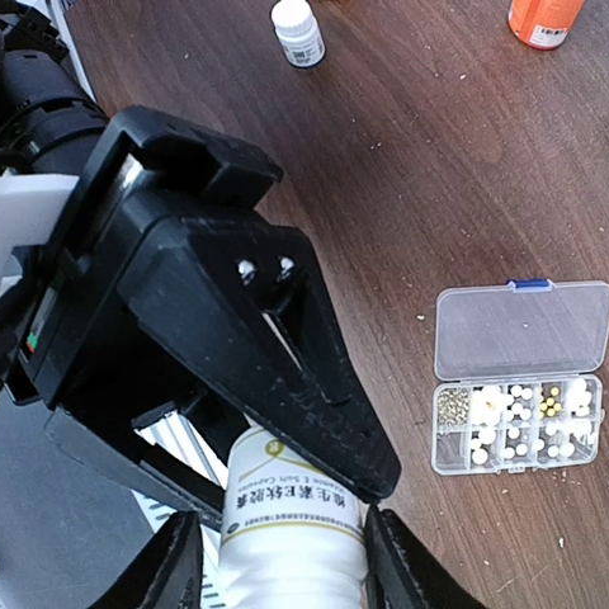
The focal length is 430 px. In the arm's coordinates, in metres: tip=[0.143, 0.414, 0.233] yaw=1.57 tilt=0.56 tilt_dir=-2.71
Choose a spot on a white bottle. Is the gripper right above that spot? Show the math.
White bottle: at (292, 542)
Going straight down, the gripper lands at: (282, 531)
Error right in the picture ≈ 0.006 m
Error up in the picture ≈ 0.007 m (measured parallel to the ground, though from here the point appears below the landing spot)
Picture right, in the arm's axes = (cos(yaw), sin(yaw)) = (cos(1.57), sin(1.57)) = (0.001, 1.000)
Picture up, in the arm's axes = (-sin(yaw), cos(yaw)) = (-1.000, 0.001)
Move = error right × picture right + error up × picture up = 0.006 × (0.001, 1.000) + 0.007 × (-1.000, 0.001) = (-0.007, 0.006) m
New position = tip + move = (0.143, 0.414) + (-0.007, 0.006) = (0.136, 0.420) m
Distance to move = √((-0.007)² + 0.006²) = 0.009 m
Lined up (within 0.02 m)? 0.009 < 0.02, so yes
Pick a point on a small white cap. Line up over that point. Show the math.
Small white cap: at (292, 18)
Going straight down, the gripper lands at: (282, 531)
Error right in the picture ≈ -0.025 m (measured parallel to the ground, though from here the point appears right of the landing spot)
Error up in the picture ≈ 0.276 m
Picture right, in the arm's axes = (cos(yaw), sin(yaw)) = (cos(1.57), sin(1.57)) = (0.001, 1.000)
Picture up, in the arm's axes = (-sin(yaw), cos(yaw)) = (-1.000, 0.001)
Move = error right × picture right + error up × picture up = -0.025 × (0.001, 1.000) + 0.276 × (-1.000, 0.001) = (-0.276, -0.025) m
New position = tip + move = (0.143, 0.414) + (-0.276, -0.025) = (-0.133, 0.389) m
Distance to move = √((-0.276)² + (-0.025)²) = 0.277 m
Lined up already (within 0.02 m)? 0.277 ≥ 0.02, so no
